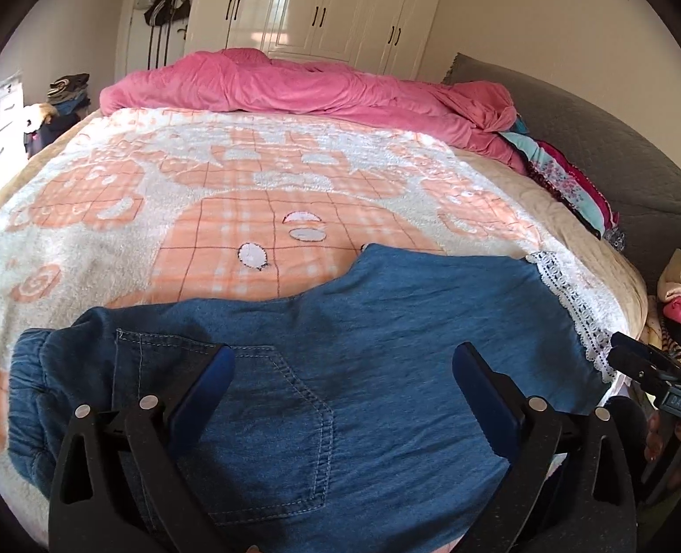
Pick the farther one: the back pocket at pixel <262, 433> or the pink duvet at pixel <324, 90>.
The pink duvet
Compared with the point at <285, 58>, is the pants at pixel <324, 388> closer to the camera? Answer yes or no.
Yes
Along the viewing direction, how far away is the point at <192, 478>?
Approx. 85 millimetres
